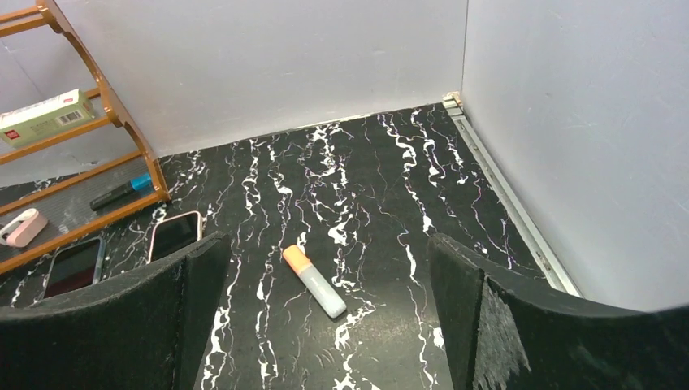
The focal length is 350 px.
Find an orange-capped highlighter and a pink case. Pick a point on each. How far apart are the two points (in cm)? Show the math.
Orange-capped highlighter: at (314, 280), depth: about 43.6 cm
Pink case: at (173, 234), depth: about 54.2 cm
Gap across the image: about 23.2 cm
Depth gap = 54.2 - 43.6 = 10.6 cm
Distance = sqrt(gap across the image^2 + depth gap^2) = sqrt(23.2^2 + 10.6^2) = 25.5 cm
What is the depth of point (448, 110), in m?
0.683
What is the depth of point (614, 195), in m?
0.341
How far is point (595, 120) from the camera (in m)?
0.350
